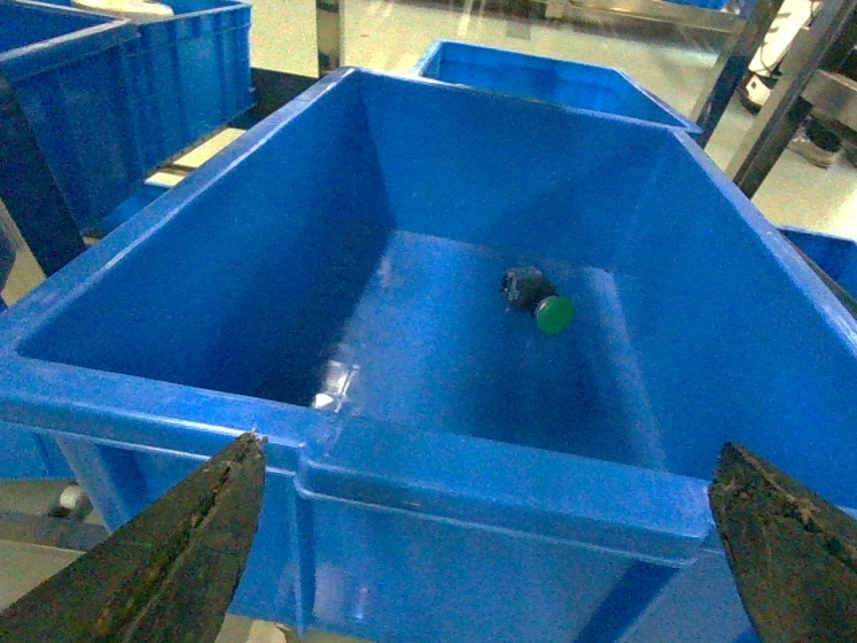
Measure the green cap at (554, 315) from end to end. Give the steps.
Physical size ≈ 3.7 cm
Endpoints: (534, 315), (572, 315)
Apparent size = 572 - 534 = 38 px
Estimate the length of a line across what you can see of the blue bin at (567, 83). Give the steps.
Physical size ≈ 34.9 cm
Endpoints: (426, 53), (667, 105)
Apparent size = sqrt((667 - 426)^2 + (105 - 53)^2) = 247 px
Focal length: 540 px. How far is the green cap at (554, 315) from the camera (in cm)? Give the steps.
Depth = focal length * physical size / apparent size = 540 * 3.7 / 38 = 52.6 cm
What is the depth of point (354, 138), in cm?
55.8
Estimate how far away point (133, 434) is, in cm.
16.0
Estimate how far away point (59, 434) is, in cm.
16.3
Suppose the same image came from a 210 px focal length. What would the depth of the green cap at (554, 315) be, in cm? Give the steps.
Depth = focal length * physical size / apparent size = 210 * 3.7 / 38 = 20.4 cm
